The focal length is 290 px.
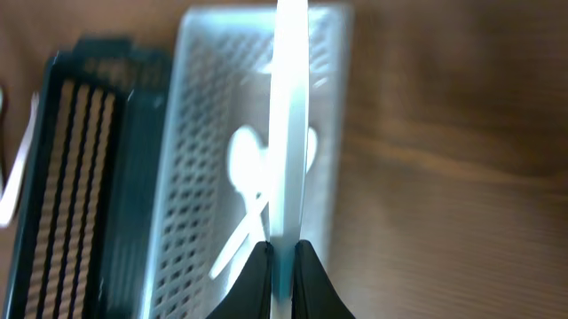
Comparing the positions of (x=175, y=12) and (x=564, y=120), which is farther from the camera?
(x=175, y=12)

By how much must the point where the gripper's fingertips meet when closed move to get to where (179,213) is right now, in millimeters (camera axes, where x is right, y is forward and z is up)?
(-88, 155, -14)

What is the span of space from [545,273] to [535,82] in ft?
0.51

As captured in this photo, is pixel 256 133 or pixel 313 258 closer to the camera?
pixel 313 258

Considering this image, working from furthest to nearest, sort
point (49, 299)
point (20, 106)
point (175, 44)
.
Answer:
point (20, 106) > point (175, 44) > point (49, 299)

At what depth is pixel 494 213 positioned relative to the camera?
0.24 metres

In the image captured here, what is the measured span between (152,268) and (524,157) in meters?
0.32

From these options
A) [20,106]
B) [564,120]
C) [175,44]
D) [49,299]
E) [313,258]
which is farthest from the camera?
[20,106]

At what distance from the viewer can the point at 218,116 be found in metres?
0.28

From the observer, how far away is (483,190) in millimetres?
242

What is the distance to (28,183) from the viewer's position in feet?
0.76

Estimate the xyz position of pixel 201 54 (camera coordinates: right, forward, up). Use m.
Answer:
(-0.066, 0.239, 0.086)

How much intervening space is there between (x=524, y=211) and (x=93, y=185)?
39.8 centimetres

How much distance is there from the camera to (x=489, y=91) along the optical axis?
24.7 cm

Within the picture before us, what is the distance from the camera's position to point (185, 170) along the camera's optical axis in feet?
0.82

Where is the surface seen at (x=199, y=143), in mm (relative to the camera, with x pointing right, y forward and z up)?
(-74, 261, 14)

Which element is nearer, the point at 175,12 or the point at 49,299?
the point at 49,299

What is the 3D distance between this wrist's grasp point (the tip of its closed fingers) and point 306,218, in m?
0.18

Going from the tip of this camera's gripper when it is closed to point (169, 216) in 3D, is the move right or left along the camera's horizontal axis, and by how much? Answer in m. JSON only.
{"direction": "left", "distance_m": 0.092}

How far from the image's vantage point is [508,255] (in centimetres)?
23.5

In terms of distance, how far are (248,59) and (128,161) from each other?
0.17m

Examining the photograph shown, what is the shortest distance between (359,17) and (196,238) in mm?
265

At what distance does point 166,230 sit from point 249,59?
0.585 feet

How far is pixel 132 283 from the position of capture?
0.30 metres

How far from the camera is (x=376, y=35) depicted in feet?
0.89

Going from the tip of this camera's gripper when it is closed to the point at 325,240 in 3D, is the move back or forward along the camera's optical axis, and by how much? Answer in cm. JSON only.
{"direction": "forward", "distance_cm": 17.3}

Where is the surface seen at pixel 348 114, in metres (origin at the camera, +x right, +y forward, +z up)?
(0.063, 0.272, 0.041)
